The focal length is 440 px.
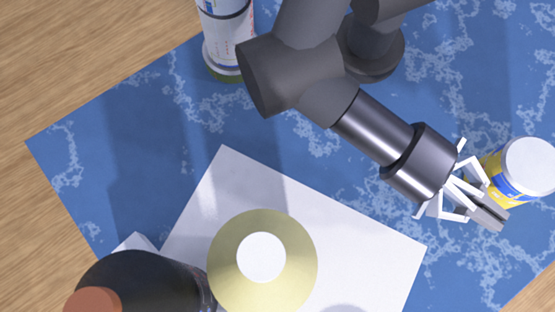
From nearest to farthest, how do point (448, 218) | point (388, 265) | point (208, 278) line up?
point (208, 278) → point (448, 218) → point (388, 265)

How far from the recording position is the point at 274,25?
1.437 feet

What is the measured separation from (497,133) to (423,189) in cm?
24.4

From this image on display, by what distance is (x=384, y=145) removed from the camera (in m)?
0.458

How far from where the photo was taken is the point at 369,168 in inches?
24.14

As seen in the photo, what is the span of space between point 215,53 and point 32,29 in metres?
1.464

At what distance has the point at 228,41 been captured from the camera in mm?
547

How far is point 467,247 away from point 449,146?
186mm

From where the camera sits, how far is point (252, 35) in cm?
57.5

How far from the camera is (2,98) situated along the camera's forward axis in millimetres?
1619

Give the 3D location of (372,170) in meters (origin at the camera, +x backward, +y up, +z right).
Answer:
(-0.612, -0.020, 0.132)

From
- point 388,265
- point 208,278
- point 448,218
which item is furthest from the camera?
point 388,265

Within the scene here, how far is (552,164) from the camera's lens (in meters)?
0.505

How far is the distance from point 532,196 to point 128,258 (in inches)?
17.24

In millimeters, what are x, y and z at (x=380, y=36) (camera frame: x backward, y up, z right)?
(-565, 154, 133)

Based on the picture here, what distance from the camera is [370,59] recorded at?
0.621m

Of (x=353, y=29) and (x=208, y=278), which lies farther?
(x=353, y=29)

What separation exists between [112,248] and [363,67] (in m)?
0.420

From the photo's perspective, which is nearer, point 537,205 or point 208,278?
point 208,278

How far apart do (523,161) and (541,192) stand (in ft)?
0.126

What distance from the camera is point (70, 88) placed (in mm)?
1637

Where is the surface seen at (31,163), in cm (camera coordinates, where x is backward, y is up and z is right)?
(-155.0, -2.7, -86.8)
